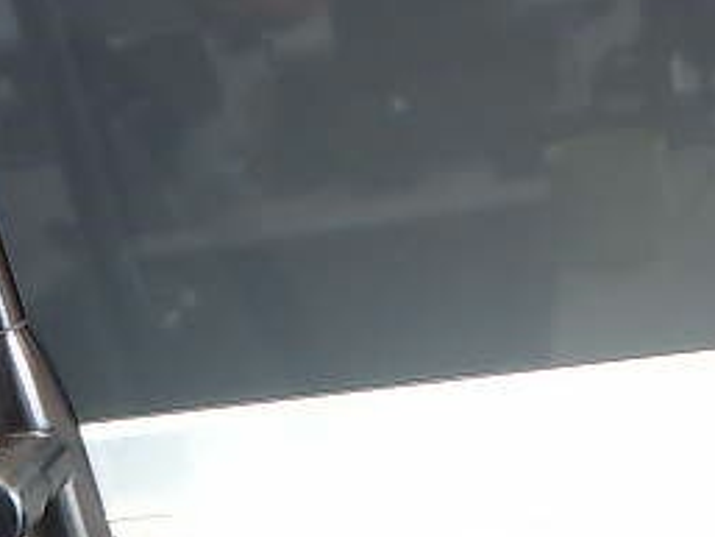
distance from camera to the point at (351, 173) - 27 inches
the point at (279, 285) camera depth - 28 inches
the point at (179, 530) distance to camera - 28 inches
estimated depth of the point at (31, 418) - 26 inches
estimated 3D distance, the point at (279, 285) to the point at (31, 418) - 6 inches
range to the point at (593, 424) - 27 inches
